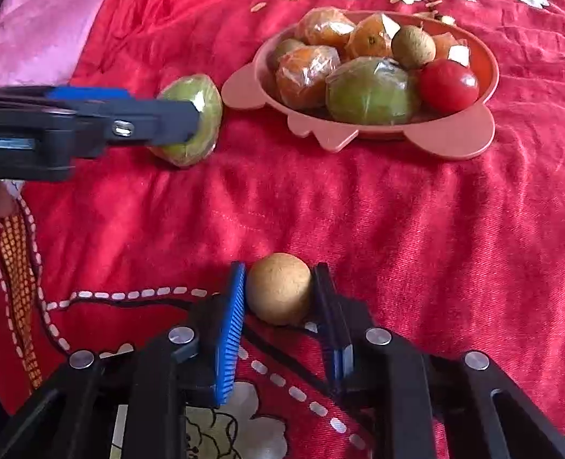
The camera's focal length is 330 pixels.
[request] Need depth of the small brown ball located at (x=280, y=288) from the camera.
[reply] About 11.2 centimeters.
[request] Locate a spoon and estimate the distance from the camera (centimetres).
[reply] Not in frame.
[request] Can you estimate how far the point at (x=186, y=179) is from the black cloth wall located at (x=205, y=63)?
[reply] Not visible.
